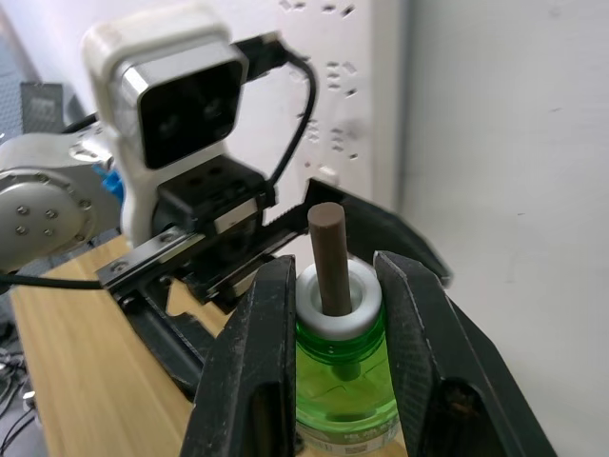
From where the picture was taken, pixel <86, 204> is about 0.202 m away.
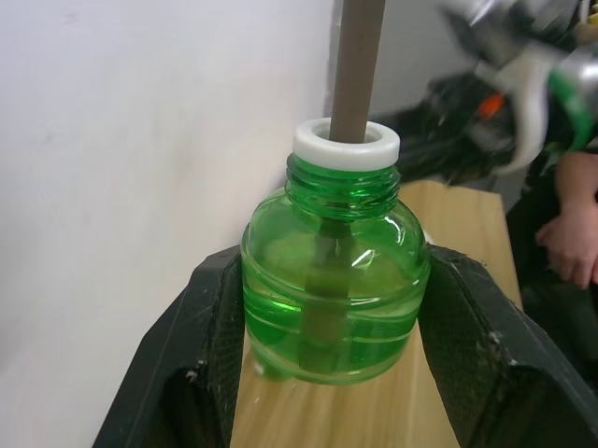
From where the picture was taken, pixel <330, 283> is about 0.073 m away.
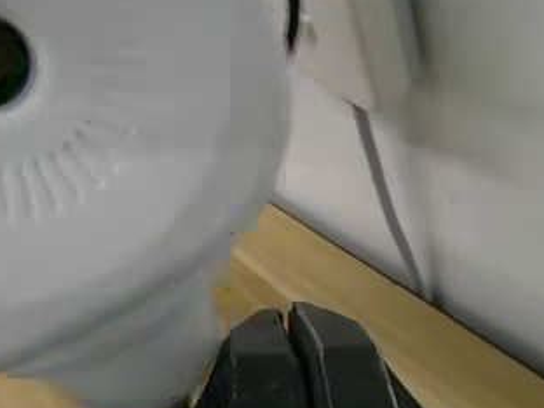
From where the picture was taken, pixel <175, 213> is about 0.065 m away.
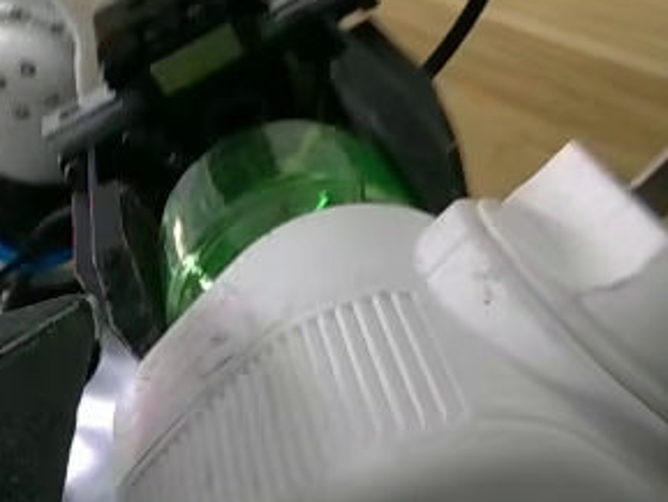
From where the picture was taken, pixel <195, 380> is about 0.097 m away.
